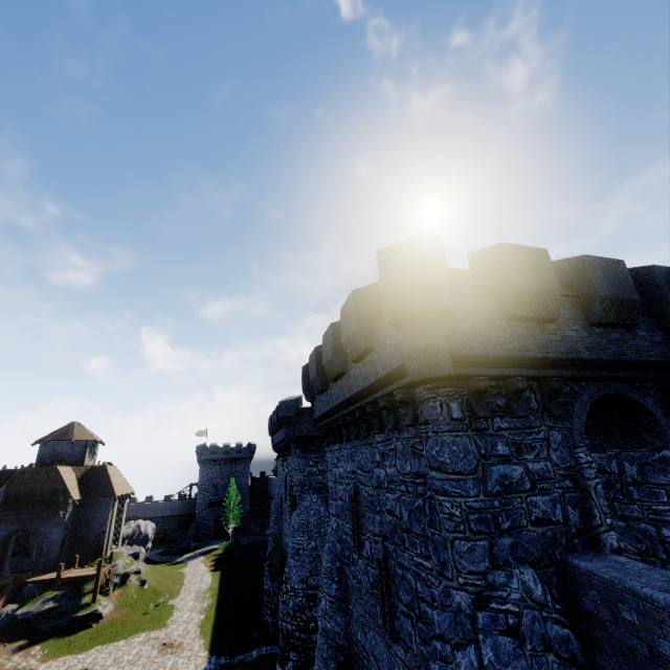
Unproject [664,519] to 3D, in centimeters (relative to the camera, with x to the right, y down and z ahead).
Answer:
(825, 463, 839)

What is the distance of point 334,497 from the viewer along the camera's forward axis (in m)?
13.9

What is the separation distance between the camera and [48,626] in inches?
1013

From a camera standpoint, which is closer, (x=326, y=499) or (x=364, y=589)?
(x=364, y=589)

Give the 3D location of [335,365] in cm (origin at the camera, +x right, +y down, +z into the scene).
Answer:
(2, 106, 1153)

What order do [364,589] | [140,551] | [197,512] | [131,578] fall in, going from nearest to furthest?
[364,589] < [131,578] < [140,551] < [197,512]

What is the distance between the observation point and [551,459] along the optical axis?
7.28m

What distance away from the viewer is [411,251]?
7.43m

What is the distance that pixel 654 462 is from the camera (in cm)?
864

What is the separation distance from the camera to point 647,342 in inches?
344

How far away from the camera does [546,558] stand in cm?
646

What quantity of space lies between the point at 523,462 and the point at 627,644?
2.86 metres

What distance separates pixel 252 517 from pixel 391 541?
7111cm

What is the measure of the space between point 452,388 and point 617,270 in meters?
5.69

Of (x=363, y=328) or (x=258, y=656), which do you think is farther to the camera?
(x=258, y=656)

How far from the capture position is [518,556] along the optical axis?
20.7 ft

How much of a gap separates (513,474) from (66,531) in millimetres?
42211

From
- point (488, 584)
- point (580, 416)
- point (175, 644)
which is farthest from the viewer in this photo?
point (175, 644)

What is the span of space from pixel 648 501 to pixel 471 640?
666 cm

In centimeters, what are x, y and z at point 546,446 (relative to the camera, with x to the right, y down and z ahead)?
(466, 245, 737)

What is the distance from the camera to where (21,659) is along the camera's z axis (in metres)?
23.2

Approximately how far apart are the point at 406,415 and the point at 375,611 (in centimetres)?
615

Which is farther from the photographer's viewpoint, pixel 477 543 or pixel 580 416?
pixel 580 416
